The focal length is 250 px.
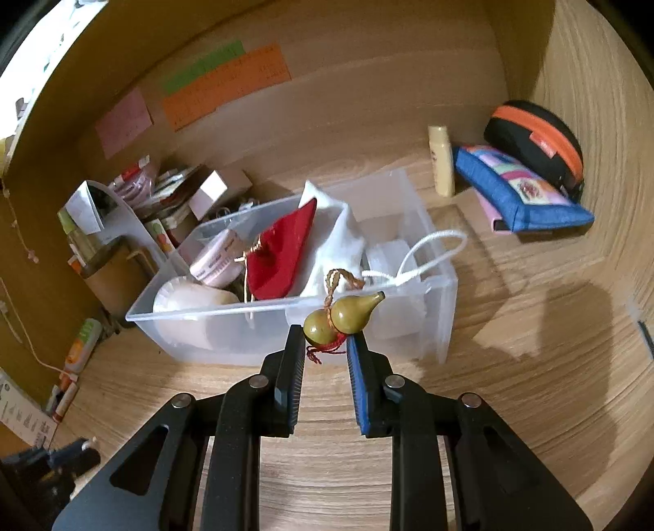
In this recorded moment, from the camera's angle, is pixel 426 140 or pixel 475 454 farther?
pixel 426 140

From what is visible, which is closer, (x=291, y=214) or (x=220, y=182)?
(x=291, y=214)

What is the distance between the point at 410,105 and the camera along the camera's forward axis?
268 millimetres

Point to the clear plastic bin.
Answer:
(229, 326)

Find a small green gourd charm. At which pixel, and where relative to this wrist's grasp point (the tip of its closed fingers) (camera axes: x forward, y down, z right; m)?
[341,316], offset (-0.023, -0.017, 0.007)

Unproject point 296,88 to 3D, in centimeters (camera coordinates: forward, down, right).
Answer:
(26.7, -24.1, -3.6)

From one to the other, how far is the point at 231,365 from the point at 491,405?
0.657 feet

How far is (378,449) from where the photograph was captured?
0.376 ft

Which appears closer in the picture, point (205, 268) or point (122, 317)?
point (205, 268)

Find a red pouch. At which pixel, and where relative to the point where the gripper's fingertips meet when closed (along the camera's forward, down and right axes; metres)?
(282,253), offset (0.047, -0.048, -0.031)

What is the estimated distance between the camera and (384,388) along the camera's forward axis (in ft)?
0.247

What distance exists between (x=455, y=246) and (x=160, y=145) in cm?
44.3

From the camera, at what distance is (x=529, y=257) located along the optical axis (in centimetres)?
18.3

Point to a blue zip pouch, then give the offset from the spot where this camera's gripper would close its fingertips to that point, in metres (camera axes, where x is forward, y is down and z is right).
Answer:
[520, 192], offset (0.038, -0.107, 0.176)

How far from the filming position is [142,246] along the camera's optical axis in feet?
0.925

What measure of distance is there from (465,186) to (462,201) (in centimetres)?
4.7

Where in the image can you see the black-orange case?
[534,138]

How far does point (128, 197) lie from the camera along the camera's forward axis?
0.263m

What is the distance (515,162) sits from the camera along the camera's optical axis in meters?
0.198

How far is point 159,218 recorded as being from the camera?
0.282 metres

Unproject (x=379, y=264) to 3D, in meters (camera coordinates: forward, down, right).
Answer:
(0.141, -0.004, 0.032)

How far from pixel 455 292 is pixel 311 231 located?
10.0 cm
